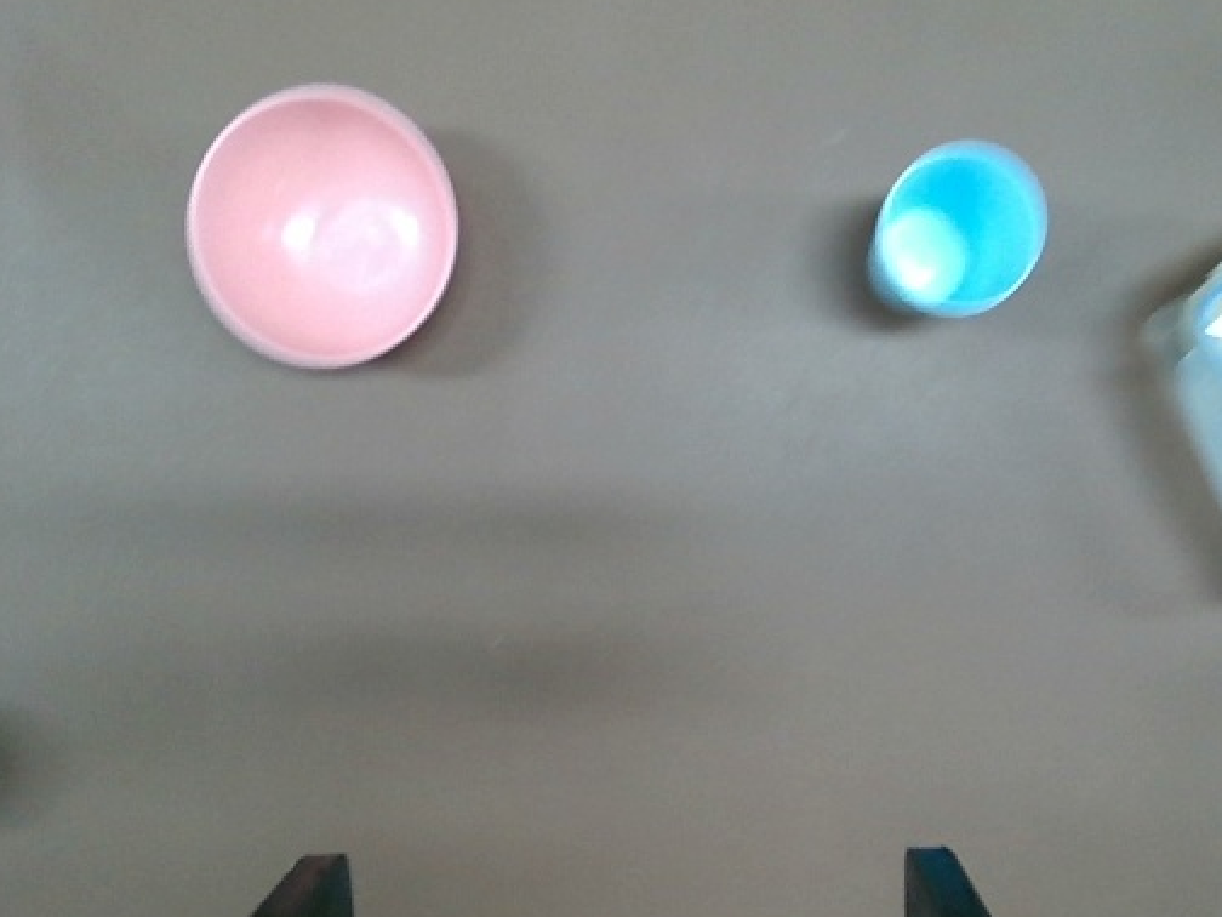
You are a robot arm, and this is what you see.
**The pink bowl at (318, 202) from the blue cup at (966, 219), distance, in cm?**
34.6 cm

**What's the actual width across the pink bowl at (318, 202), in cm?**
13.3 cm

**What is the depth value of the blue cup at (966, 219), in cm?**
50.2 cm

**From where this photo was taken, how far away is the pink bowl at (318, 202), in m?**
0.496 m

